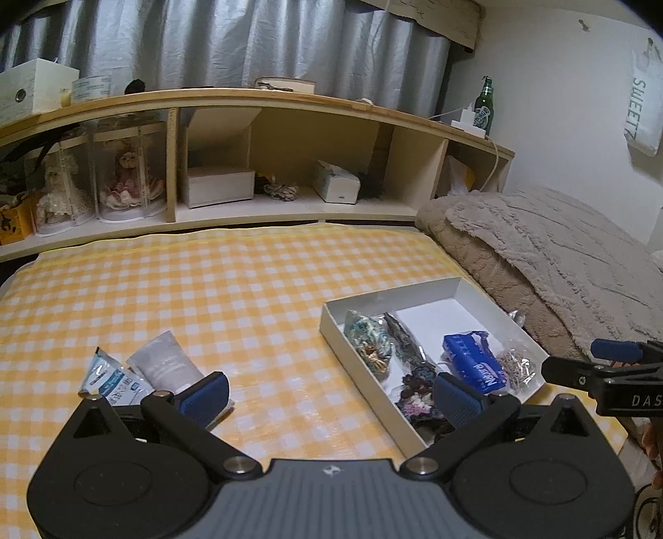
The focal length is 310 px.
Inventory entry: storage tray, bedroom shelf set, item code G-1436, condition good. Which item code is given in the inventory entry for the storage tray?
G-1436
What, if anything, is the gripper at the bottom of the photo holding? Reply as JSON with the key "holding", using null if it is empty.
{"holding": null}
I'm trying to tell which is farther from the camera, the bed at (x=207, y=282) or the white tube at (x=166, y=365). Reply in plain English.
The bed is the more distant one.
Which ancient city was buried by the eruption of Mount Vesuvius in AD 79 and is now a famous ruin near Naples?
Pompeii
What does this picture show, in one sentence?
A black gripper is positioned over a yellow and white checked cloth with an open white box of small packaged items, in a room with a curved wooden shelf and a bed.
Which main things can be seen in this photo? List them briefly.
Gripper, checked cloth, boxes, packets, dolls, shelf, bed, bottle
